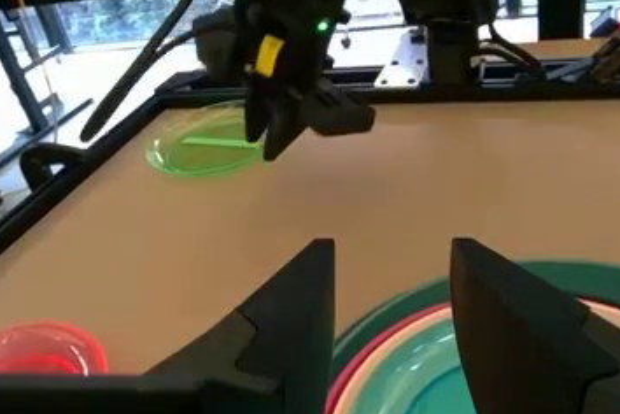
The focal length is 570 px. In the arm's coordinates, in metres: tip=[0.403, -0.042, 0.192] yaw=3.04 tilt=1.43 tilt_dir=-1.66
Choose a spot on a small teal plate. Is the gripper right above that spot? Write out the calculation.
Small teal plate: pixel (421, 411)
Spot straight below the gripper: below the picture
Offset right in the picture ≈ 0.007 m
Offset up in the picture ≈ 0.088 m
Picture right, in the arm's axes = (cos(yaw), sin(yaw)) = (cos(3.04), sin(3.04)) = (-0.995, 0.101)
Picture up, in the arm's axes = (-sin(yaw), cos(yaw)) = (-0.101, -0.995)
Move = offset right × picture right + offset up × picture up = 0.007 × (-0.995, 0.101) + 0.088 × (-0.101, -0.995) = (-0.016, -0.087) m
New position = tip + move = (0.403, -0.042) + (-0.016, -0.087) = (0.387, -0.129) m
Distance to move = √((-0.016)² + (-0.087)²) = 0.088 m
Lined up (within 0.02 m)? 0.088 ≥ 0.02, so no
